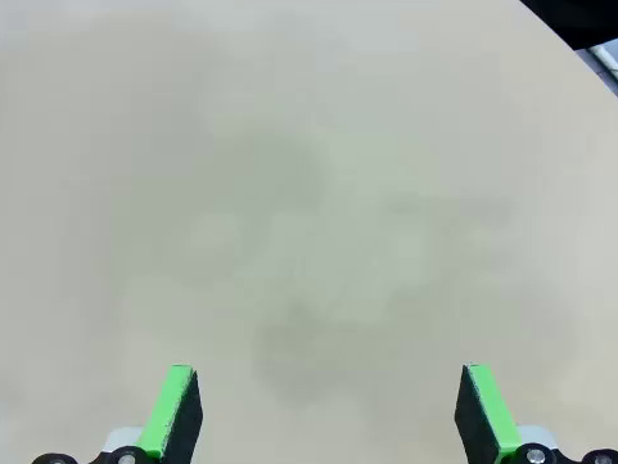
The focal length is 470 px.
Between the spot at (613, 103) and the spot at (523, 318), the one lying at greater depth is the spot at (613, 103).
For the spot at (614, 233) versus the spot at (181, 302), closer to the camera is the spot at (181, 302).
Relative to the camera, the spot at (270, 143) sits at a depth of 11 inches.
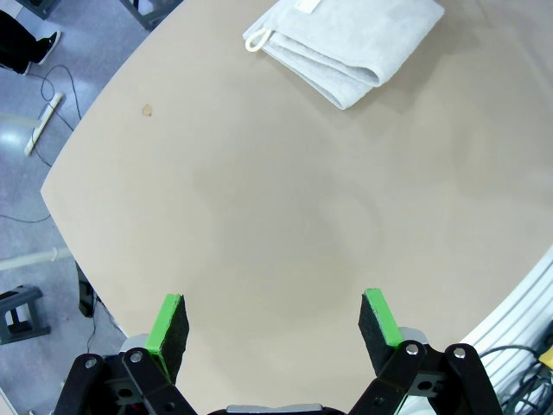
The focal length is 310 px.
Between the spot at (234, 382) and the spot at (498, 254), the one lying at greater depth is the spot at (234, 382).
For the spot at (230, 181) versus the spot at (59, 359), closer to the camera is the spot at (230, 181).
Relative to the camera, the spot at (401, 213) sits at a depth of 13 inches.
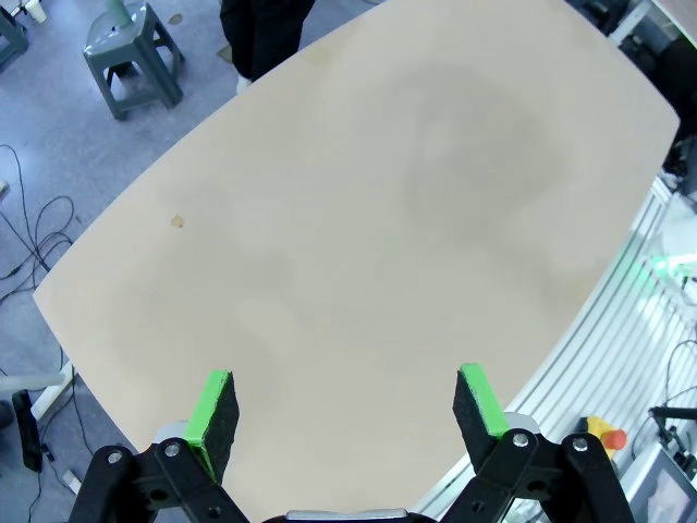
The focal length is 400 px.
Between the spot at (653, 274) and the spot at (104, 33), the one lying at greater depth is the spot at (104, 33).
For the spot at (48, 37) versus the spot at (587, 339), closer to the camera is the spot at (587, 339).
Relative to the camera, the spot at (321, 56) sits at a depth of 23 inches.
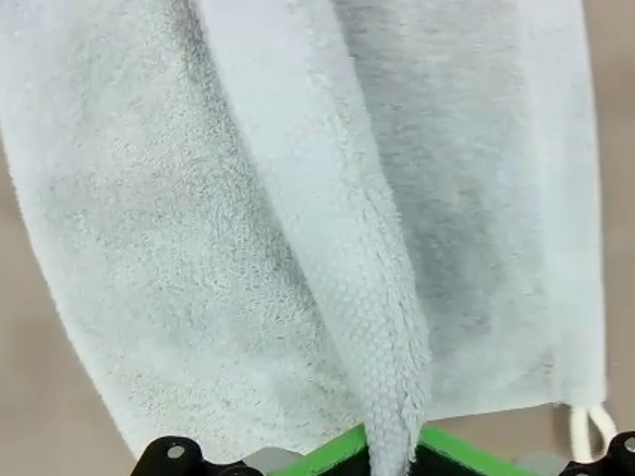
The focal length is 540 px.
Between the spot at (363, 448) and the spot at (141, 172), the one lying at greater depth is the spot at (141, 172).
Relative to the camera, the spot at (593, 222) sits at a depth of 6 inches.
